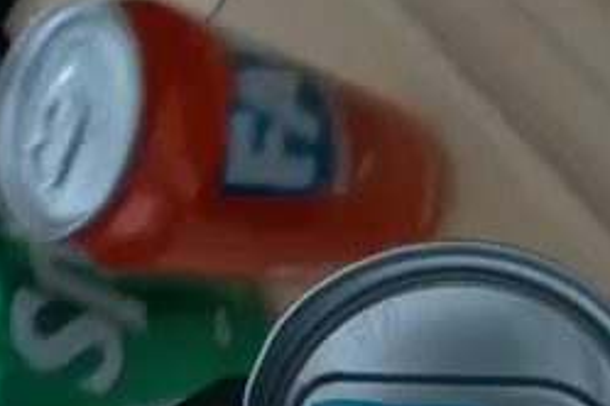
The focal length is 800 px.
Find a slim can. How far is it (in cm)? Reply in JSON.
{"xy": [189, 157], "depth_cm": 16.7}
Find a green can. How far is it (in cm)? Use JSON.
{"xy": [8, 346], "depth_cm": 20.4}
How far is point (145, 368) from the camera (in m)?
0.241
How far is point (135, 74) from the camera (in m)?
0.161
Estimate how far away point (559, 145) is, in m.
0.286
